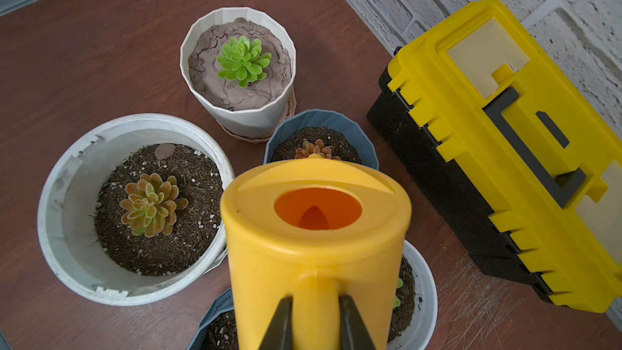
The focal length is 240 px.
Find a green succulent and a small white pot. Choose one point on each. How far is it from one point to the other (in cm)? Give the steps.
Green succulent: at (243, 61), depth ≈ 29.7 cm
Small white pot: at (250, 123), depth ≈ 32.2 cm
Gap across the image ≈ 6.6 cm
Depth gap = 32.2 − 29.7 = 2.5 cm
Straight-line distance = √(gap across the image² + depth gap²) = √(6.6² + 2.5²) = 7.1 cm
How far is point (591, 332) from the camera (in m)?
0.422
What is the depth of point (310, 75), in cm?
45.6
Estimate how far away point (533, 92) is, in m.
0.292
